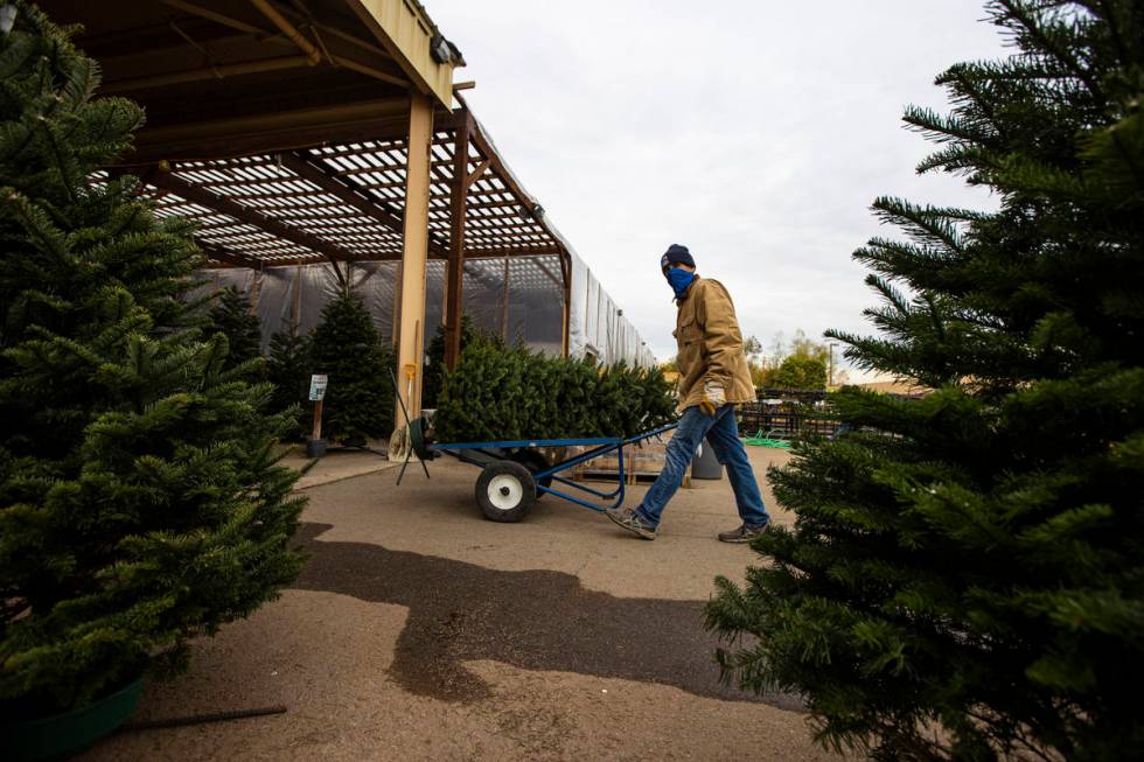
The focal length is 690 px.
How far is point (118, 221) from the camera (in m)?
2.218
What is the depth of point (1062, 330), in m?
1.646
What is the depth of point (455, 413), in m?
4.421
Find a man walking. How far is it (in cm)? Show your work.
Location: (703, 400)
Opposite edges: (689, 251), (719, 538)
Span in the image = sqrt((719 - 689)^2 + (538 - 251)^2) = 289 px
Physical span ≈ 176.6 cm
Depth = focal length * physical span / span in the image = 690 * 176.6 / 289 = 421.6 cm
